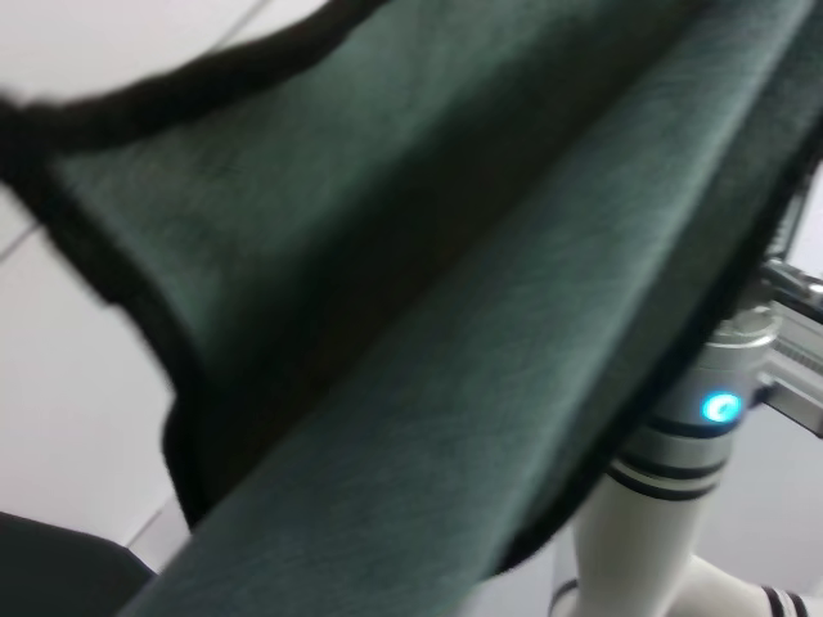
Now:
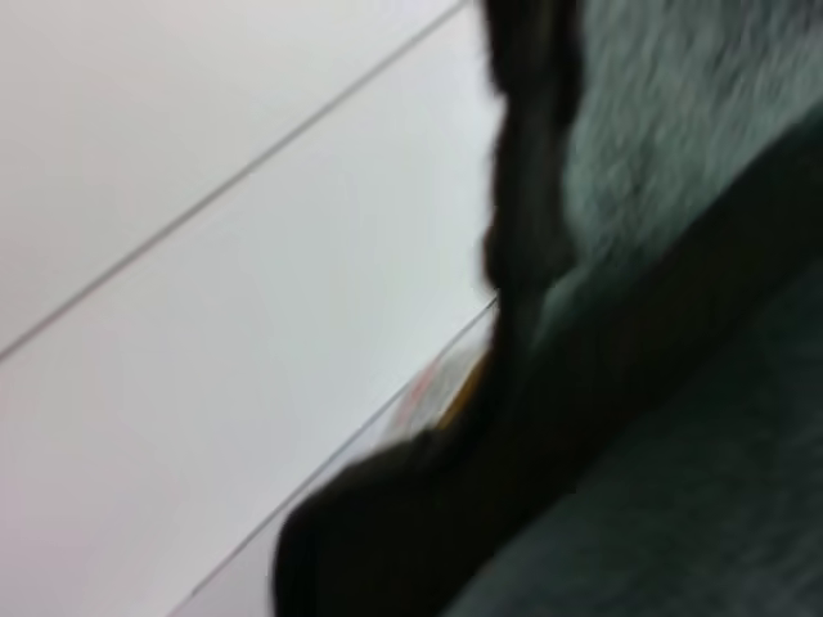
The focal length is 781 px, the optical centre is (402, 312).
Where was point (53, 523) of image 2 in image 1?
[70, 410]
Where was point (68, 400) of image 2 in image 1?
[69, 296]
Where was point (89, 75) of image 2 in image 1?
out of view
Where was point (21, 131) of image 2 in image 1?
out of view
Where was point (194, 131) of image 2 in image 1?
[156, 22]
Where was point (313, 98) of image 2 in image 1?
out of view
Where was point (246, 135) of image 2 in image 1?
[208, 20]
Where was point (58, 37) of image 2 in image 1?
out of view
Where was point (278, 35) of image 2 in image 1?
out of view
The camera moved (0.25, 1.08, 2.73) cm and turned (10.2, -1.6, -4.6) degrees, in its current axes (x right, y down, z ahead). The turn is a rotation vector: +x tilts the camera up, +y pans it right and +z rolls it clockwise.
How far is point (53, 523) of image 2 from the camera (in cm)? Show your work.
Same point in image 1: (70, 410)
Lens distortion: small
Corrected for the turn = (70, 410) rotated by (-10.2, 1.6, 4.6) degrees = (72, 527)
Disparity in x = 72 - 53 = 19 px
Pixels from centre = 72 - 402 = -330 px
Depth = (focal length · move right - pixels from centre · move ahead) / disparity = (781 · 0.25 - (-330) · 2.73) / 19 = (195.25 - (-900.9)) / 19 = 1096.15 / 19 = 57.7 cm
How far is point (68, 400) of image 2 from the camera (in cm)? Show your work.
Same point in image 1: (69, 296)
Lens distortion: small
Corrected for the turn = (69, 296) rotated by (-10.2, 1.6, 4.6) degrees = (88, 409)
Disparity in x = 88 - 68 = 20 px
Pixels from centre = 88 - 402 = -314 px
Depth = (focal length · move right - pixels from centre · move ahead) / disparity = (781 · 0.25 - (-314) · 2.73) / 20 = (195.25 - (-857.22)) / 20 = 1052.47 / 20 = 52.6 cm
